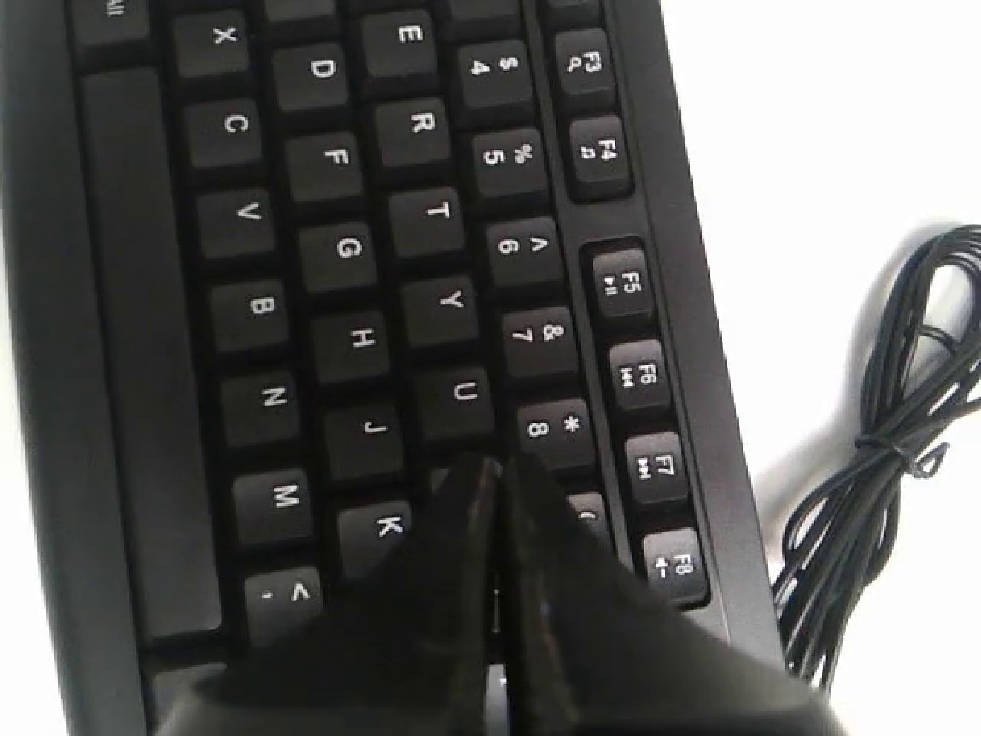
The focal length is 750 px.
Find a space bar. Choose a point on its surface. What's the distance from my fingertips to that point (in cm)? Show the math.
Where the fingertips would meet: at (499, 549), depth: about 12.0 cm
Space bar: at (141, 279), depth: about 15.1 cm
Forward = object depth - fingertip depth = 15.1 - 12.0 = 3.1 cm
Right of the fingertips: about -7.1 cm
Down from the fingertips: about -4.5 cm
Total distance = sqrt(forward^2 + right^2 + down^2) = sqrt(3.1^2 + (-7.1)^2 + (-4.5)^2) = 9.0 cm
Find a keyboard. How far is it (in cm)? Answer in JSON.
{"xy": [334, 246], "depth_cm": 15.3}
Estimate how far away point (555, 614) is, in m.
0.07
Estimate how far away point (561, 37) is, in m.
0.16
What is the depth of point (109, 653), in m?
0.15
